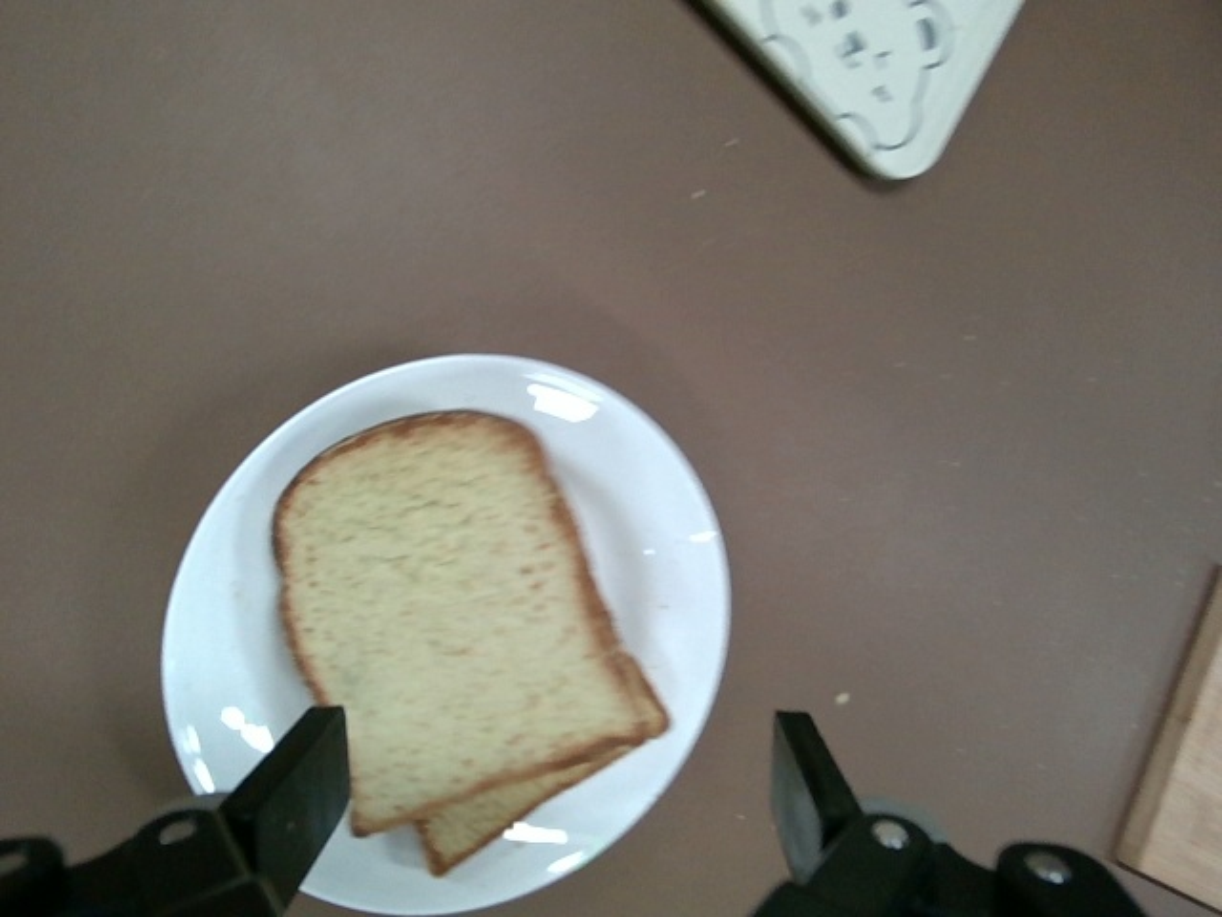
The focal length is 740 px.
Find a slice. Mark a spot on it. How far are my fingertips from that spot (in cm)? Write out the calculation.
Where the fingertips would meet: pixel (566, 730), depth ~ 16.4 cm
Slice: pixel (443, 612), depth ~ 28.0 cm
Forward = object depth - fingertip depth = 28.0 - 16.4 = 11.6 cm
Right of the fingertips ~ -5.4 cm
Down from the fingertips ~ -0.3 cm
Distance = sqrt(forward**2 + right**2 + down**2) = sqrt(11.6**2 + (-5.4)**2 + (-0.3)**2) = 12.8 cm
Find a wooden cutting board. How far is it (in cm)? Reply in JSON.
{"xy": [1173, 830], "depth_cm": 53.7}
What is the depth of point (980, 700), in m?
0.465
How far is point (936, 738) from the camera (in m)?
0.451
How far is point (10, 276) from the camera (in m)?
0.253
